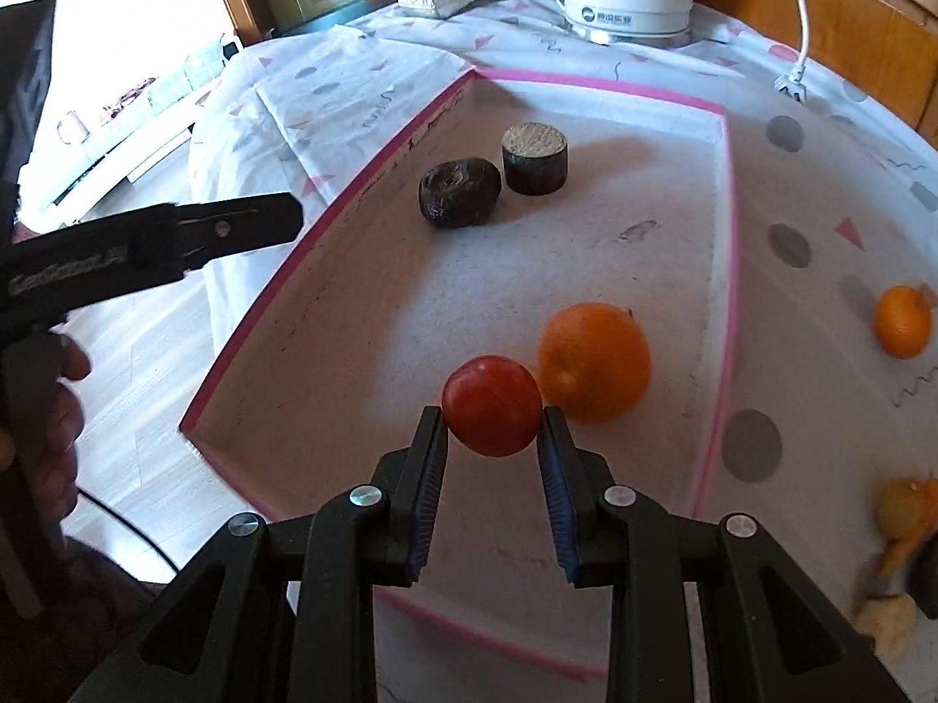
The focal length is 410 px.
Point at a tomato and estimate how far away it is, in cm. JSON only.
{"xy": [492, 405], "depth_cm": 10.7}
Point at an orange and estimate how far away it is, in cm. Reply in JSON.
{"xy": [594, 361], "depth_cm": 12.2}
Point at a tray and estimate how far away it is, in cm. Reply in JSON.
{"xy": [726, 271], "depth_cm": 14.7}
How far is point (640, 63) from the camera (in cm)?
27.9
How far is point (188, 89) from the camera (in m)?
1.470
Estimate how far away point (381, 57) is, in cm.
41.0
